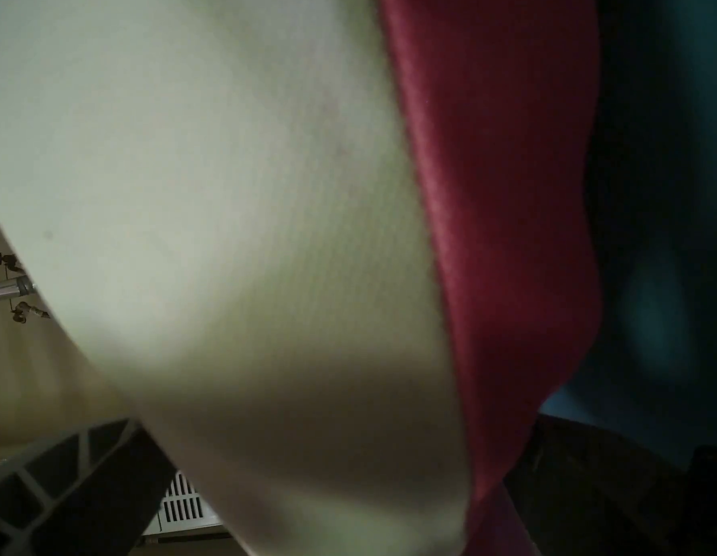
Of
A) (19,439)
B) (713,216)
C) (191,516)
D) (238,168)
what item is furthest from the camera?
(19,439)

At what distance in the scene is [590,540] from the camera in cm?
6.0

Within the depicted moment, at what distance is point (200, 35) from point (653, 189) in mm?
88

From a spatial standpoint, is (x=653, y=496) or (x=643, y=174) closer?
(x=653, y=496)

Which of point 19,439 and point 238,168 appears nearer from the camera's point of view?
point 238,168

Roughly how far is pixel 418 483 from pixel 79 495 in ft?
0.193

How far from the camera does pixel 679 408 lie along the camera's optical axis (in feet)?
0.266

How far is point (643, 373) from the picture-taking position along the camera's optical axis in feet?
0.293

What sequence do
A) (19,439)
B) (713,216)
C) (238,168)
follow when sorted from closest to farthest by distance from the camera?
(238,168) < (713,216) < (19,439)

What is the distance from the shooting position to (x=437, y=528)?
2.42 inches

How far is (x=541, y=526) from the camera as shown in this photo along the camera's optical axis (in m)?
0.074

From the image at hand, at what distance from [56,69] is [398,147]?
0.136 feet

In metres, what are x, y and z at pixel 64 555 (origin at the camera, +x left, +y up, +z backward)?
(0.050, -0.047, -0.052)

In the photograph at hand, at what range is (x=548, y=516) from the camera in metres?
0.072

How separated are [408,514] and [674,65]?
97 mm

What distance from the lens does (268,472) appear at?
0.059 m

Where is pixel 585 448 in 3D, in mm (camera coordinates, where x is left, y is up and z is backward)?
(-46, -34, -73)

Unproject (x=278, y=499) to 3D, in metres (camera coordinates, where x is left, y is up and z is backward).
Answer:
(0.013, -0.037, -0.061)

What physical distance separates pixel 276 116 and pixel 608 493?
0.076m

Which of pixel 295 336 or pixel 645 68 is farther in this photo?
pixel 645 68

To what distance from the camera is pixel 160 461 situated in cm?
8.3

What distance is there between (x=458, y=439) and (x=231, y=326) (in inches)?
1.43

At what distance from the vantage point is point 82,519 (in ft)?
0.189
